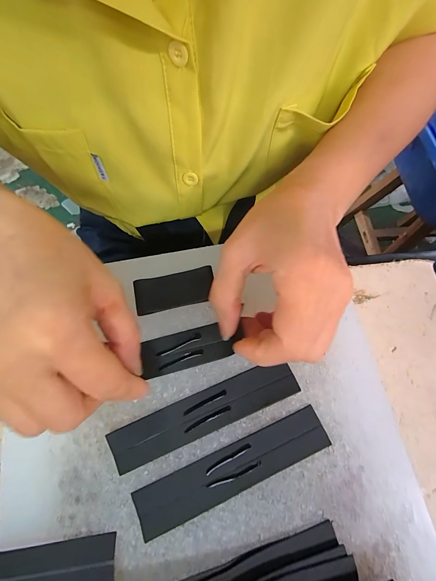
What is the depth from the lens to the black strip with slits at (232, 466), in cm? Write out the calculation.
Opposite edges: (139, 517), (322, 426)
True span parallel to the image plane ≈ 12.9 cm
Apparent span = sqrt((322 - 139)^2 + (517 - 426)^2) = 204 px
Focal length ≈ 260 px
Depth = focal length * true span / apparent span = 260 * 12.9 / 204 = 16.4 cm
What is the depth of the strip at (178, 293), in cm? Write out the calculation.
Opposite edges: (135, 298), (212, 283)
True span parallel to the image plane ≈ 5.9 cm
Apparent span = sqrt((212 - 135)^2 + (298 - 283)^2) = 78 px
Depth = focal length * true span / apparent span = 260 * 5.9 / 78 = 19.7 cm
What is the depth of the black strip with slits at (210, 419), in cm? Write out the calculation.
Opposite edges: (113, 455), (291, 371)
True span parallel to the image plane ≈ 13.0 cm
Apparent span = sqrt((291 - 113)^2 + (455 - 371)^2) = 197 px
Depth = focal length * true span / apparent span = 260 * 13.0 / 197 = 17.2 cm
